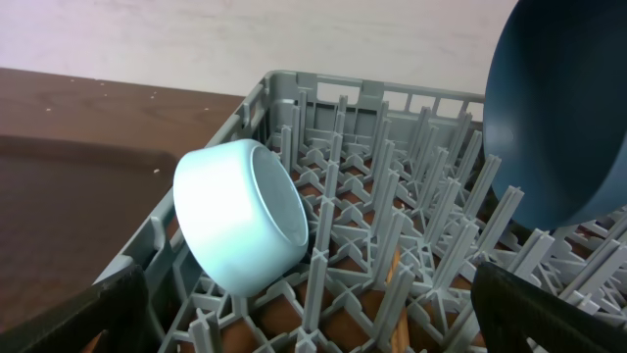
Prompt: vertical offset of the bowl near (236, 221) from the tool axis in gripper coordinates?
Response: 33 millimetres down

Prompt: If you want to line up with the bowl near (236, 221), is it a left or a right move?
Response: left

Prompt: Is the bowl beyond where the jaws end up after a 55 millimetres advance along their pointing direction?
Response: yep

